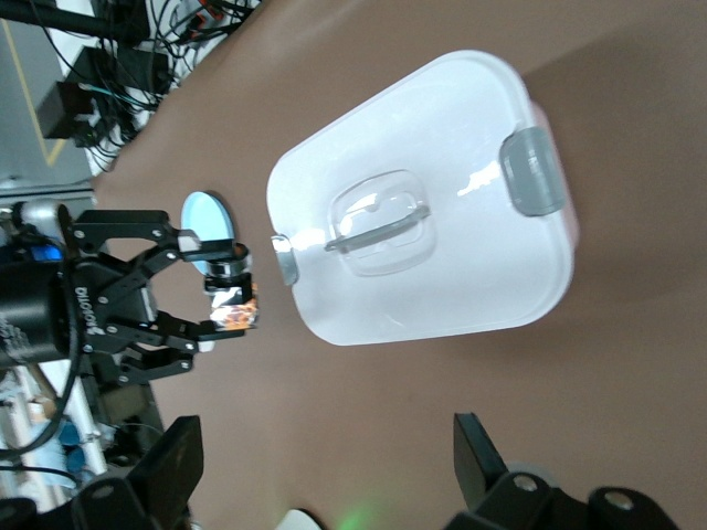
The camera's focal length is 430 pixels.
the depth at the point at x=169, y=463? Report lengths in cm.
approx. 12.3 cm
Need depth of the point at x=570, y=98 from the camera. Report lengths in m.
approx. 0.431 m
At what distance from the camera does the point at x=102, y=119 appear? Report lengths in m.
approx. 1.132 m
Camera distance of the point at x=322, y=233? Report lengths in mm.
approx. 486 mm
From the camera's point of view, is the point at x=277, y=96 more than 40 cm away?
yes
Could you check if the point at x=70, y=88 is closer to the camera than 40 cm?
no
